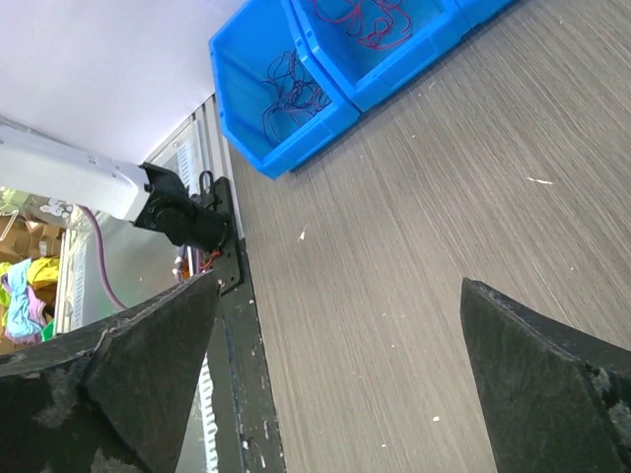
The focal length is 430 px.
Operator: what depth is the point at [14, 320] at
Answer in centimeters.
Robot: 257.5
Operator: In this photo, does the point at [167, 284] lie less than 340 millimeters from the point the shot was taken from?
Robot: Nope.
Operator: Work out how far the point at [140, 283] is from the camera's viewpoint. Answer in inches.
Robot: 31.1
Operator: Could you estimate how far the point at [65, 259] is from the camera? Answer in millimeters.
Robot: 1029
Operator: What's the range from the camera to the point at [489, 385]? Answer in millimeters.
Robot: 118
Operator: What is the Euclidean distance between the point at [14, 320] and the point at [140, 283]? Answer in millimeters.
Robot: 2321
